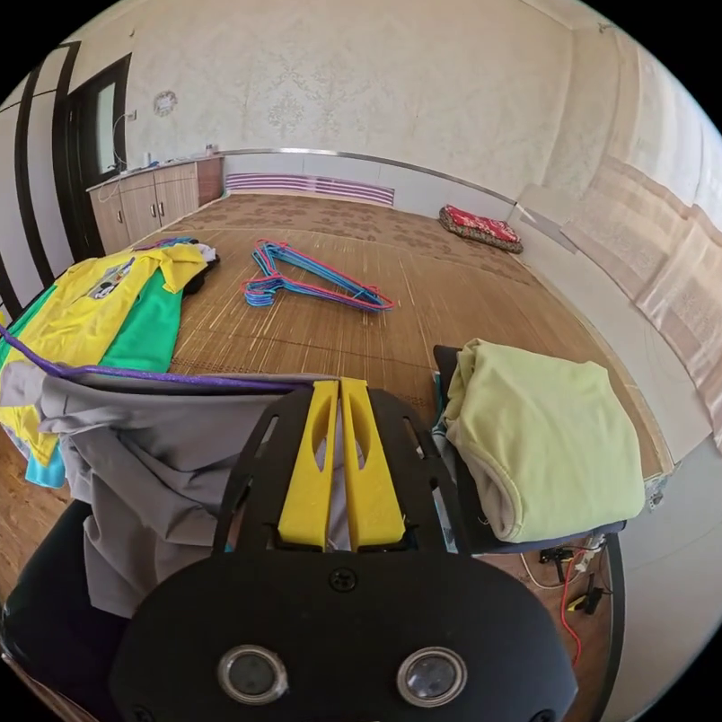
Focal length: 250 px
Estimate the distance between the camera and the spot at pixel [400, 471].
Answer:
7.3 cm
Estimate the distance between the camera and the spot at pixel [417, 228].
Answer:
152.2 cm
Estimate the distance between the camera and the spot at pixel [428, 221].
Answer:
177.8 cm
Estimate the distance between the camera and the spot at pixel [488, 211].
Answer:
187.2 cm
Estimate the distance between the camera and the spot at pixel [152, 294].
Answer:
46.4 cm
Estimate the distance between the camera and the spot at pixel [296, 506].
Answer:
6.1 cm
